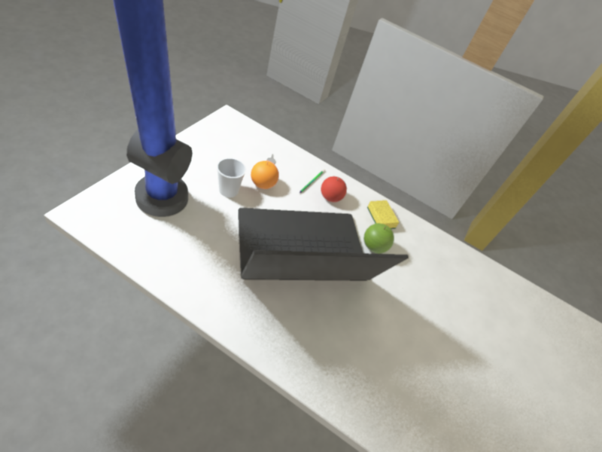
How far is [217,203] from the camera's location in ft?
3.529

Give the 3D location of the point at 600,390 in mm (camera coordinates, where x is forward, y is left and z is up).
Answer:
(969, -705, -386)

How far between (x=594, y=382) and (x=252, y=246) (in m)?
0.875

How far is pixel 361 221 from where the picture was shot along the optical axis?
115.3 centimetres

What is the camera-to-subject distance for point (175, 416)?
1.468m

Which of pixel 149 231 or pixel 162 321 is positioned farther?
pixel 162 321

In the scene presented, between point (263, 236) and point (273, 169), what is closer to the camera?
point (263, 236)

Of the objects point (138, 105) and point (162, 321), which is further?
point (162, 321)

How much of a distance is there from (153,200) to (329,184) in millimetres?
459

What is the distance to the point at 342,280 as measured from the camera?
3.288 ft

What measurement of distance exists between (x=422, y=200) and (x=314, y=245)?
166.6cm

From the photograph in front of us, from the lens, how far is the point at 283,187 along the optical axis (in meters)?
1.168

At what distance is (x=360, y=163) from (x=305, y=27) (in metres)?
0.973

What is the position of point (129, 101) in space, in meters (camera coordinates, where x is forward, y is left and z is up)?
(2.534, 1.056, 0.765)

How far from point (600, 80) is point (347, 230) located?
1.330 meters

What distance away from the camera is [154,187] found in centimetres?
96.4

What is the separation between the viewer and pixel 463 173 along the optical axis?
2.291m

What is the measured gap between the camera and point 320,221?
1101mm

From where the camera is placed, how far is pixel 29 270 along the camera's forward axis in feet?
5.556

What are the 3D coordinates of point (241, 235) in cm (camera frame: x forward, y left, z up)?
(100.9, 14.5, -2.3)

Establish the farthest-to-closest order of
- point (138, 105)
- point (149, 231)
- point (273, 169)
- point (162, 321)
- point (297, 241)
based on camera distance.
point (162, 321) → point (273, 169) → point (297, 241) → point (149, 231) → point (138, 105)

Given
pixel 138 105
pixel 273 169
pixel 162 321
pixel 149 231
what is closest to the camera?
pixel 138 105

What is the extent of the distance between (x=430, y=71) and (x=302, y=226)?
4.649 ft
